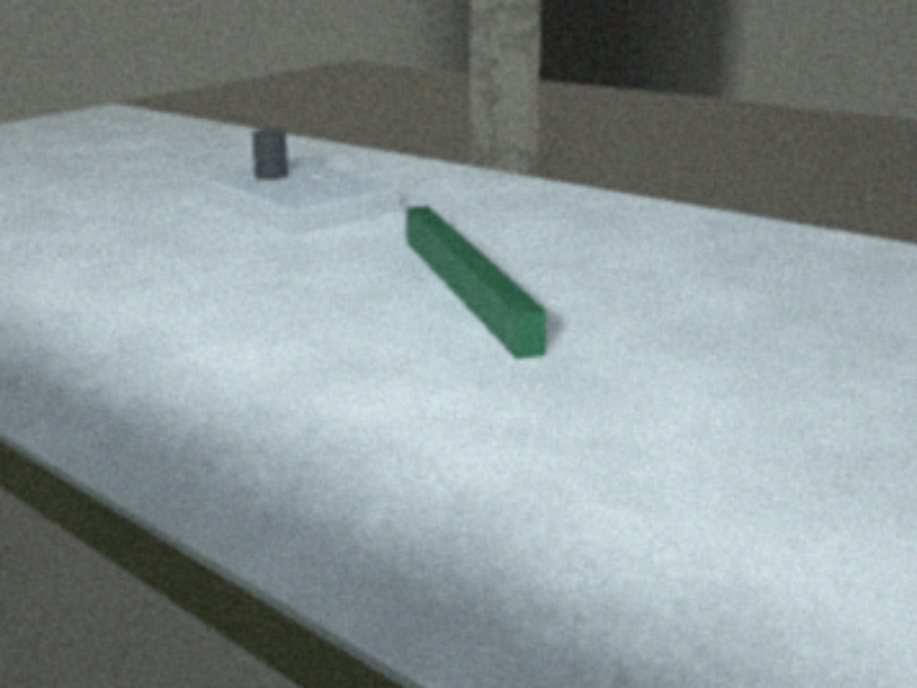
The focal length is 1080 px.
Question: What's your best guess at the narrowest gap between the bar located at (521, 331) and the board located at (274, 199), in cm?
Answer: 6.3

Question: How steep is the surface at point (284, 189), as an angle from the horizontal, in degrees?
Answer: 2

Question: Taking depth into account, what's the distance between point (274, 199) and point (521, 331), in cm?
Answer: 28.5

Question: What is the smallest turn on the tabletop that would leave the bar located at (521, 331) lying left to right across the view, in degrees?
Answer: 72

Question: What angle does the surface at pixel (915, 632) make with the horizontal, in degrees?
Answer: 0

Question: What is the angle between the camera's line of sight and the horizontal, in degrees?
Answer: 23

